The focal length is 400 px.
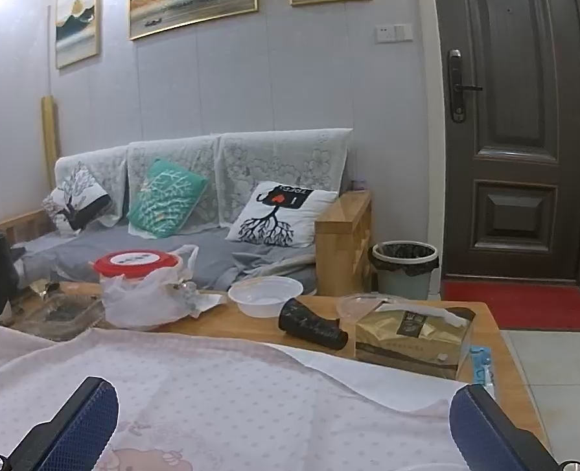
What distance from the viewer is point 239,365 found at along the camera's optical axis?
19.80 inches

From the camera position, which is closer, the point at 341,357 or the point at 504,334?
the point at 341,357

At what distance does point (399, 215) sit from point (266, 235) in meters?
0.64

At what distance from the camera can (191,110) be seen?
6.154 feet

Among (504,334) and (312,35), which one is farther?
(312,35)

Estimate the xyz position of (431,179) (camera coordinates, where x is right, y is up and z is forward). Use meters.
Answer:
(0.619, 0.255, 1.658)

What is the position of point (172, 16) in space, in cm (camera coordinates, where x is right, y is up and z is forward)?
(-59.4, 116.2, 179.0)

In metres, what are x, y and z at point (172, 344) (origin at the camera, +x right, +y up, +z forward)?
(-0.176, -0.162, 0.556)

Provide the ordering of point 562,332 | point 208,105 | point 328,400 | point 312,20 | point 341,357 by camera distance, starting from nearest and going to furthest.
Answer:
point 328,400, point 341,357, point 562,332, point 312,20, point 208,105

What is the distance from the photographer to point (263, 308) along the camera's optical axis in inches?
25.54

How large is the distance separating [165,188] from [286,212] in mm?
606

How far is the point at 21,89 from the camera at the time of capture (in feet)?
6.19

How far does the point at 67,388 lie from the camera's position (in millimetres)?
437

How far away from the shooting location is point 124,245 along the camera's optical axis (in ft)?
5.24

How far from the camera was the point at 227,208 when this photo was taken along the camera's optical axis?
177.5cm

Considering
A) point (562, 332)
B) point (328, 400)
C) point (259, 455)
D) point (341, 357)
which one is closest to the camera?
point (259, 455)

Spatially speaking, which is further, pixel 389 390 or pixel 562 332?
pixel 562 332

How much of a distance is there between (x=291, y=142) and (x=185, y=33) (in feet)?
2.78

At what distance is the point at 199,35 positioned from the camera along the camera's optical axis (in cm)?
178.6

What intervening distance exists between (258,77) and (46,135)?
54.87 inches

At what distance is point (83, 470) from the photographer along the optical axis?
0.07 m

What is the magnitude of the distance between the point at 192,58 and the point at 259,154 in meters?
0.66

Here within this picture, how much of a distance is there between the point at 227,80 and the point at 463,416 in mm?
1915
